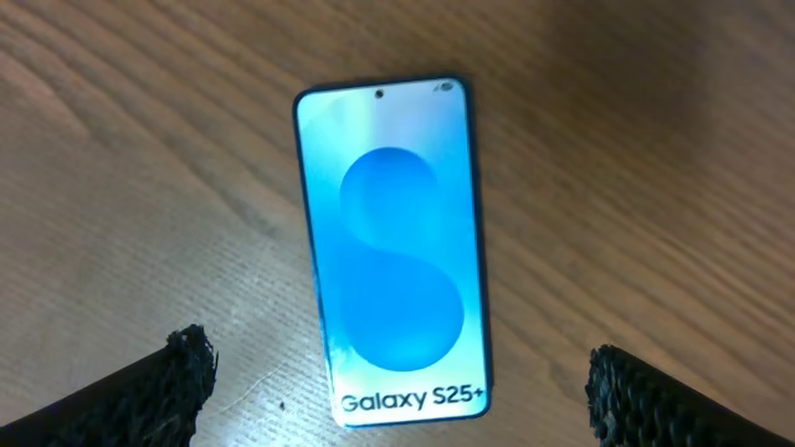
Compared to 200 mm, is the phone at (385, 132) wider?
nope
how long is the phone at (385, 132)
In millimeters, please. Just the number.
156
